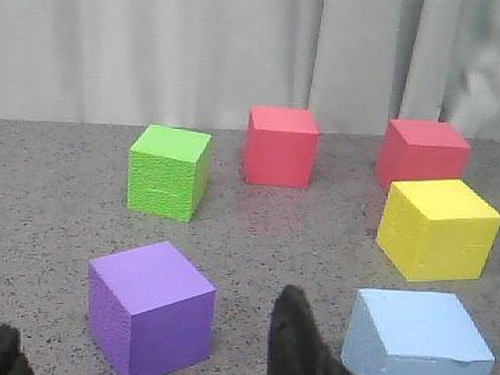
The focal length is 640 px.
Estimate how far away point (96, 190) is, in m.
0.614
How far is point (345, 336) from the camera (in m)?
0.458
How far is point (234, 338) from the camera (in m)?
0.448
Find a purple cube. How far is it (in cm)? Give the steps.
Location: (153, 301)
Edge pixels: (136, 248), (170, 370)
Size in the image = sqrt((170 - 136)^2 + (370 - 248)^2) = 127 px
Real size ≈ 8.1 cm
Distance = focal length * real size / size in the image = 640 * 8.1 / 127 = 40.8 cm
